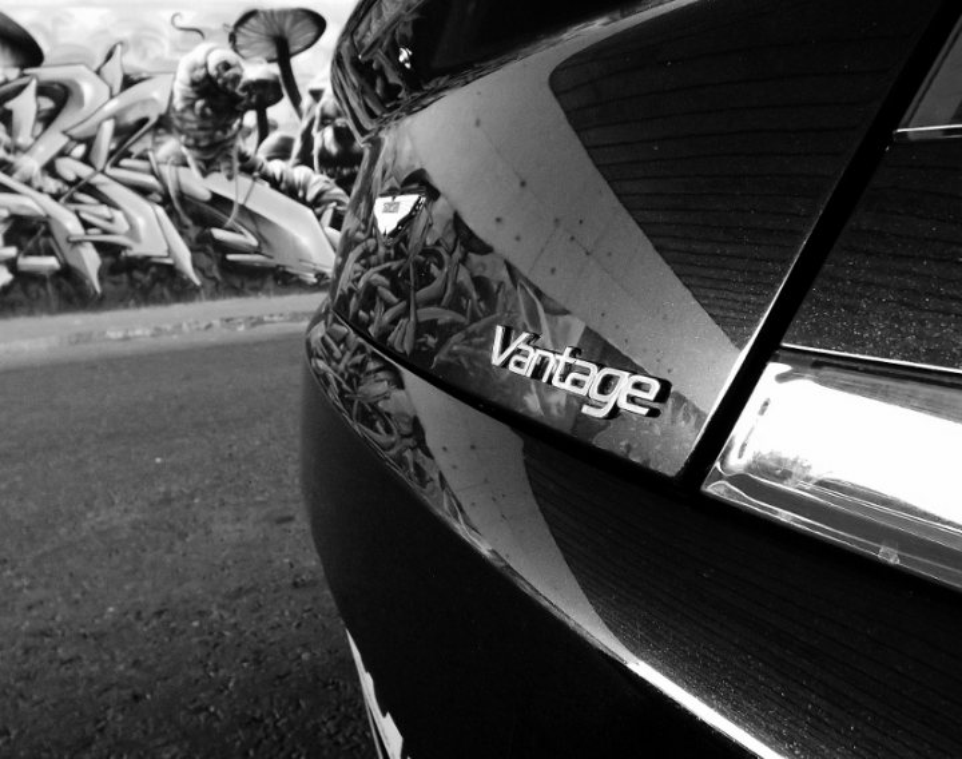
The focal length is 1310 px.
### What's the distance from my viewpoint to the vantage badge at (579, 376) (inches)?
It's about 36.5 in away.

